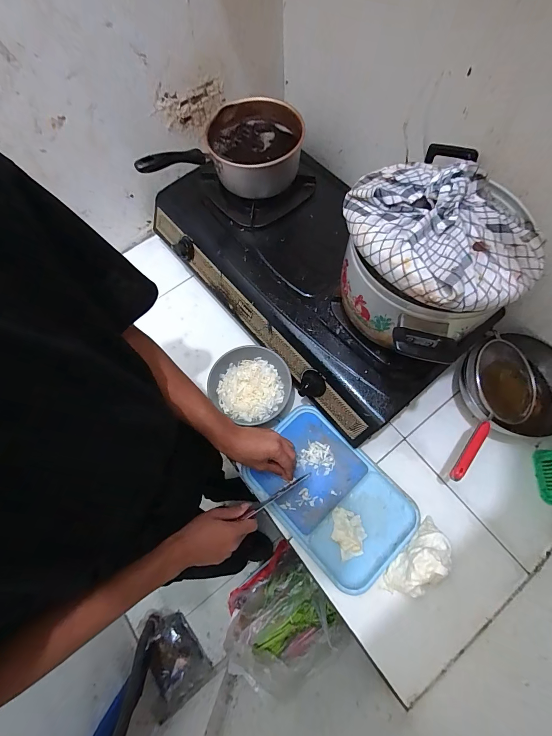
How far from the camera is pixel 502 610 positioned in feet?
1.708

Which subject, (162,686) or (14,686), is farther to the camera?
(162,686)

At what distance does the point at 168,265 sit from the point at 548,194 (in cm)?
75.2

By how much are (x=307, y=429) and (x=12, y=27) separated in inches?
29.24

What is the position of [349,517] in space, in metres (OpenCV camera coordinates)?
(0.134, 0.274, 0.576)

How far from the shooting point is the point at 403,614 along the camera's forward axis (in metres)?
0.535

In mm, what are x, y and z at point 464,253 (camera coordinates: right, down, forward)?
(207, -126, 359)

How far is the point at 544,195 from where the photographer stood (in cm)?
48.4

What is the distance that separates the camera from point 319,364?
58.6 centimetres

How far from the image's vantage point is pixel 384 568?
21.19 inches

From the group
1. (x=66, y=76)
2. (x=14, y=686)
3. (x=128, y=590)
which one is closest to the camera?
(x=14, y=686)

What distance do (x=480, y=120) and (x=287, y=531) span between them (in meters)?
0.723

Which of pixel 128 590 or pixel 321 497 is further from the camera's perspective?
pixel 321 497

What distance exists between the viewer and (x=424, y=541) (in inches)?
20.76

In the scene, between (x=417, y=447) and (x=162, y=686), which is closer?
(x=417, y=447)

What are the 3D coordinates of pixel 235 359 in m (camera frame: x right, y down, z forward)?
(-0.086, -0.016, 0.661)

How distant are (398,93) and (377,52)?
8.1cm

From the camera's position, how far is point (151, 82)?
23.41 inches

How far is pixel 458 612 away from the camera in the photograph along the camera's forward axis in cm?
52.5

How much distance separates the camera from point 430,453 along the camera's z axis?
625 mm

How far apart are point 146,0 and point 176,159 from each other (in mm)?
218

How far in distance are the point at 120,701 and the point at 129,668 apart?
4.30 inches

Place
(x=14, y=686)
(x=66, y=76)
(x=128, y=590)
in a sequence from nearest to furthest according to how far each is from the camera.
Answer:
1. (x=14, y=686)
2. (x=128, y=590)
3. (x=66, y=76)
